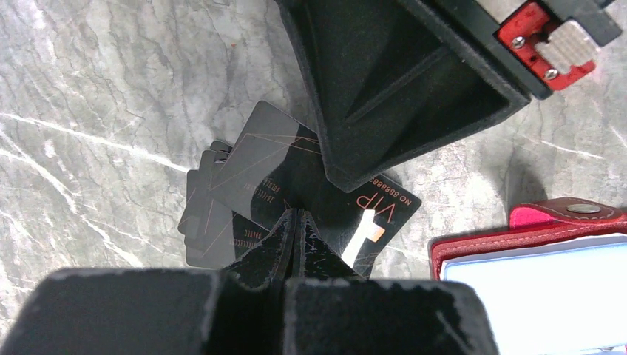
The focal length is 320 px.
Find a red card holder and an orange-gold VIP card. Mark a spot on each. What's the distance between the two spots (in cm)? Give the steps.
Red card holder: pixel (536, 229), depth ≈ 15.6 cm
Orange-gold VIP card: pixel (270, 180), depth ≈ 15.2 cm
Difference in the image plane ≈ 13.3 cm
Depth difference = 15.6 − 15.2 = 0.4 cm
Distance = √(difference in the image plane² + depth difference²) = √(13.3² + 0.4²) = 13.3 cm
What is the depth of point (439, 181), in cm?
15.6
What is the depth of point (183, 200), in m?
0.16
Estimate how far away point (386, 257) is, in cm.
16.8
